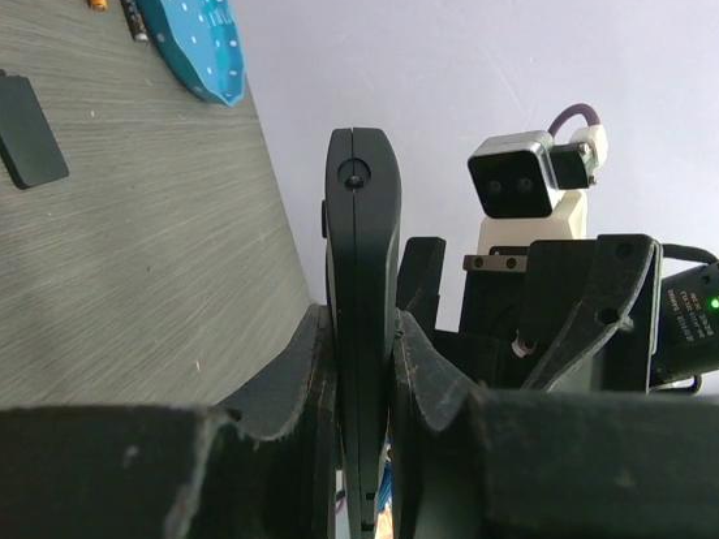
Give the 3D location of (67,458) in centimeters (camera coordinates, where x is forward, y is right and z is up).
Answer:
(3.3, -1.8, -1.2)

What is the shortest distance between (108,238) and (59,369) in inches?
3.68

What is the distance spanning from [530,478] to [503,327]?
246 millimetres

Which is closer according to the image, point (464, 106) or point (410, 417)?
point (410, 417)

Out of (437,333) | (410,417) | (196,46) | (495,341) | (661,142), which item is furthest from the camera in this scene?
(661,142)

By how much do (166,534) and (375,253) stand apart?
6.7 cm

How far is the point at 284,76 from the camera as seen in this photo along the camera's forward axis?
2.334 ft

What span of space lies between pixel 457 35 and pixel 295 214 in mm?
338

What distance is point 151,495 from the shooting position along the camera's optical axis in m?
0.031

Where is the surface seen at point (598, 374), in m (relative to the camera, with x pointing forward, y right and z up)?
(0.208, 0.099, -0.043)

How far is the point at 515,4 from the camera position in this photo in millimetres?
669

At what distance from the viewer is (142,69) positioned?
41.2 centimetres

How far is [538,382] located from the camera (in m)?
0.180

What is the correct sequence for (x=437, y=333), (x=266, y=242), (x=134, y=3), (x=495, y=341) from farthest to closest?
(x=266, y=242) → (x=134, y=3) → (x=437, y=333) → (x=495, y=341)

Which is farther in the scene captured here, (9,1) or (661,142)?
(661,142)

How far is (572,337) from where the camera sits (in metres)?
0.194

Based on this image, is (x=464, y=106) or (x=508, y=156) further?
(x=464, y=106)

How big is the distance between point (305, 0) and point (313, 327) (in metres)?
0.681

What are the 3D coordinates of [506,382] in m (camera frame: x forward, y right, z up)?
(0.249, 0.072, -0.055)

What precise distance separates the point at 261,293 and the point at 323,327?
0.450 meters

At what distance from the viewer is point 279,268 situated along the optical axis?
2.106ft

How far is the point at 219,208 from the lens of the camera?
0.503 m

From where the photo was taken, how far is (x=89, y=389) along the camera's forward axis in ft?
0.922
